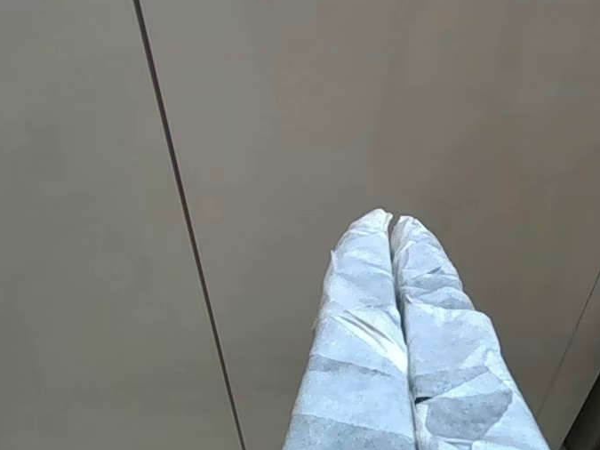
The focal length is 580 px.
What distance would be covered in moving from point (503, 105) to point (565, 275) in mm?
220

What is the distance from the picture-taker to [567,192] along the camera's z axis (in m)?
0.49

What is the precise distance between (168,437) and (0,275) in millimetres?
331

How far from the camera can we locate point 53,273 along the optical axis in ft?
1.79

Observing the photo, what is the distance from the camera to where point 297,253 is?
53.3 cm

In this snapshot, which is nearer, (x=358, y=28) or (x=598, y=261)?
(x=358, y=28)

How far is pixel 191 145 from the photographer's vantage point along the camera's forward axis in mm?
454

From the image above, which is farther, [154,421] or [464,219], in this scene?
[154,421]

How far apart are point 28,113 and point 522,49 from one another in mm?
357

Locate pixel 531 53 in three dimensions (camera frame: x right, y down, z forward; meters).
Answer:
(0.165, -0.122, 0.409)

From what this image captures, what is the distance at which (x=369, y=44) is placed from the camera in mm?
403

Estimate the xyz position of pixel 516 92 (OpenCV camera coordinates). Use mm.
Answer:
(162, -99, 428)

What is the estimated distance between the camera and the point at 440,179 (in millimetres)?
480

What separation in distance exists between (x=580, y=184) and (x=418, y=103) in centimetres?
17.1

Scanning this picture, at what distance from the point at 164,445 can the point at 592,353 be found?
1.844 ft

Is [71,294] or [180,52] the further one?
[71,294]

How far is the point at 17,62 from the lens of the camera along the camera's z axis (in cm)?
40.9

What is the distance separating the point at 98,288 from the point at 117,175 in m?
0.14

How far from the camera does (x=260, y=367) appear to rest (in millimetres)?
651

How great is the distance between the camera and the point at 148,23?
392 mm

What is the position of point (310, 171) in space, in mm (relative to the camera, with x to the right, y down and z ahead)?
(9, -43, 472)
